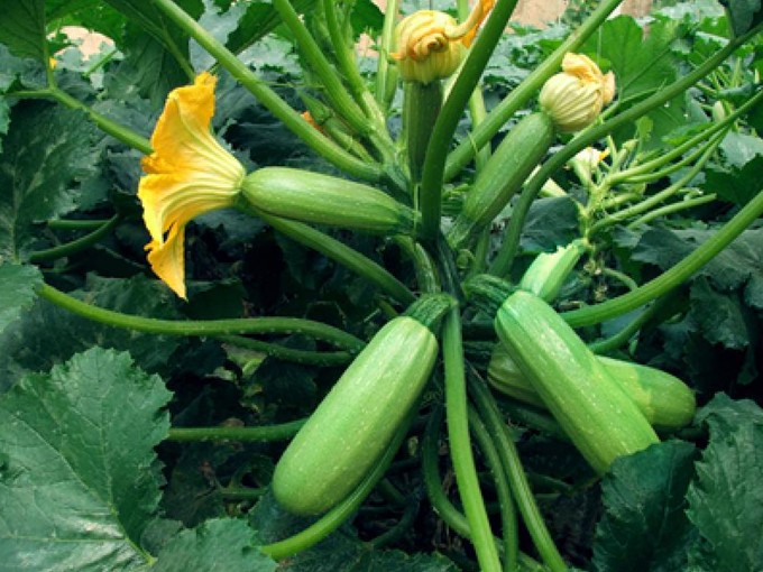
The green stem at pixel <203, 324> lies at a distance from the green zucchini fruit at pixel <628, 375> of about 27.9 cm.
Measured in 3D, the distance from the open yellow flower at pixel <183, 177> to the spot at pixel <323, 279> is 28.9 cm.
distance from the closed flower bud at pixel <577, 93> to the spot at pixel <524, 405> is roughly 21.0 cm
The spot at pixel <585, 394> and the spot at pixel <77, 417> are 30.5 cm apart.
The open yellow flower at pixel <183, 177> has a depth from the camera of 85.2 cm.
The distance from the camera to the green stem at pixel <203, 324> is 90.0 cm.
